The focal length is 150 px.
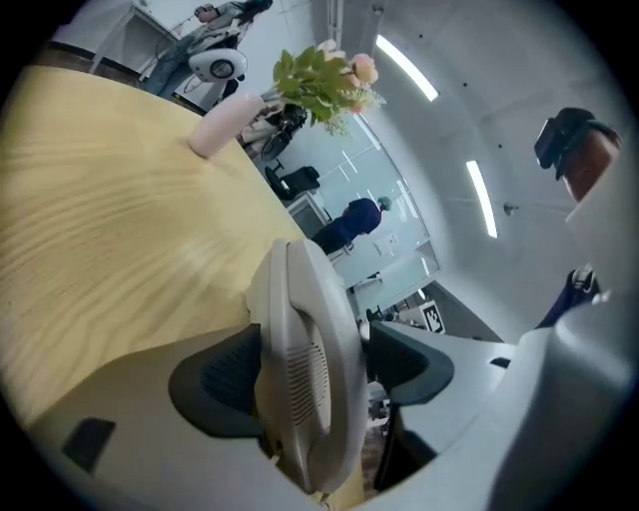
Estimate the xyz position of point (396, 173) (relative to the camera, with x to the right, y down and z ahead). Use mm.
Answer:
(1555, -1631, 2634)

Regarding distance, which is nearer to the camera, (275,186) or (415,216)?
(275,186)

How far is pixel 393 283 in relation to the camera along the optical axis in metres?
3.63

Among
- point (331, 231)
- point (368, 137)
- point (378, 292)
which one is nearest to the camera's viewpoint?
point (331, 231)

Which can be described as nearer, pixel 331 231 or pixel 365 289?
pixel 331 231

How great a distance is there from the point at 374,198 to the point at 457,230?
7.735 feet

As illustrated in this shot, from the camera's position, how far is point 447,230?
2948 millimetres

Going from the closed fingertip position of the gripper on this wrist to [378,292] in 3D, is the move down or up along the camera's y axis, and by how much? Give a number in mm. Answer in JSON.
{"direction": "down", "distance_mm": 1005}

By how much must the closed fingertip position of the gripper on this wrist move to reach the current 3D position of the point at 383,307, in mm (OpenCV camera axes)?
(1716, 1403, 3632)

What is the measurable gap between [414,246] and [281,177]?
10.537ft

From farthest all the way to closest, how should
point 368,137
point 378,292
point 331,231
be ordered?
point 378,292, point 368,137, point 331,231

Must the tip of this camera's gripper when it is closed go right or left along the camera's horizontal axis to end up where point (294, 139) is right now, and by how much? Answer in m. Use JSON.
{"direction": "left", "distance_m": 0.509}

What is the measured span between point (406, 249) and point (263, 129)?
344.2 centimetres

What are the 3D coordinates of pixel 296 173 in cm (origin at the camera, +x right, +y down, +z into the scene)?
(-42.6, -145.9, 251.1)

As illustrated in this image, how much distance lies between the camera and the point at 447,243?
304.7 cm

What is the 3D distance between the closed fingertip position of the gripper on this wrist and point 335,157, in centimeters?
314.9

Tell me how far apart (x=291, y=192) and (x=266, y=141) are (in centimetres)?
86.5

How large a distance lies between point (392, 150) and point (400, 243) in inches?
77.00

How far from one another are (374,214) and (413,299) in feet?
19.91

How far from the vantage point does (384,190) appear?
2743mm

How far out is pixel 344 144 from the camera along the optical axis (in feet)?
8.25

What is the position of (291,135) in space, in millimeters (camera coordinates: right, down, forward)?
(-384, -1597, 1699)

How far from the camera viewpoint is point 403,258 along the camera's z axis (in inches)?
133.72

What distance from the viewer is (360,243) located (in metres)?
3.07

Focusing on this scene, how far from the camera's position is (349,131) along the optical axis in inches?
95.85

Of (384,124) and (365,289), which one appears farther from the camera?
(365,289)

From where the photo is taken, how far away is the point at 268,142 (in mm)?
1587
